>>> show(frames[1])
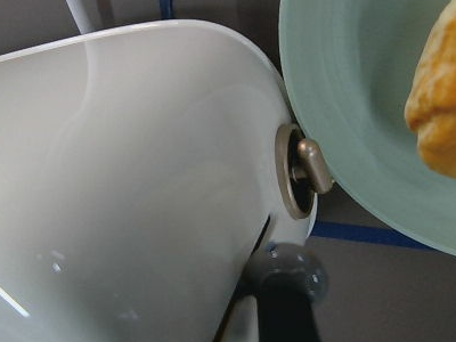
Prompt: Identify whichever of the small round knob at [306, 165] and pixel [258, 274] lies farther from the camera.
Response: the small round knob at [306, 165]

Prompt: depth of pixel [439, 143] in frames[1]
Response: about 19.9 centimeters

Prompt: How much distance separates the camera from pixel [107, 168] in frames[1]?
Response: about 14.4 centimeters

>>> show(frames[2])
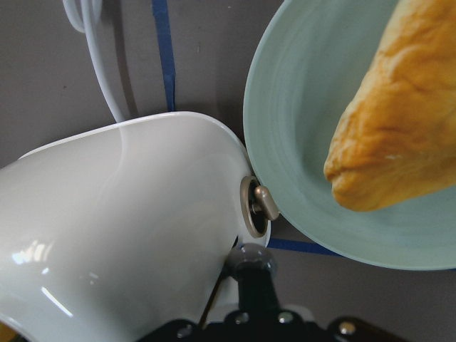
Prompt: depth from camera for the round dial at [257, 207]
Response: about 20.3 centimeters

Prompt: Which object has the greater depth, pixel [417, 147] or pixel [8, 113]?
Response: pixel [8, 113]

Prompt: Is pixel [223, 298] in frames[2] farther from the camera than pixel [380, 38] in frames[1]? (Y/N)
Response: N

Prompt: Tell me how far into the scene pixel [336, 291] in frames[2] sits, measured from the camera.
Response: about 27.7 centimeters

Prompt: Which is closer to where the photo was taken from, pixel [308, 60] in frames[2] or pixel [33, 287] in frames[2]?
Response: pixel [33, 287] in frames[2]

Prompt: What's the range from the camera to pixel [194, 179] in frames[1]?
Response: about 15.9 centimeters

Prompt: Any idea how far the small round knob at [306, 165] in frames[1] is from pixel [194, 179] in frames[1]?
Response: about 6.4 centimeters

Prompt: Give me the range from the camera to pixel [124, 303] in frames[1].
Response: about 12.9 centimeters

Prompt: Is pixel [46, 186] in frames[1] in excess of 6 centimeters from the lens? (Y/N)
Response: Y

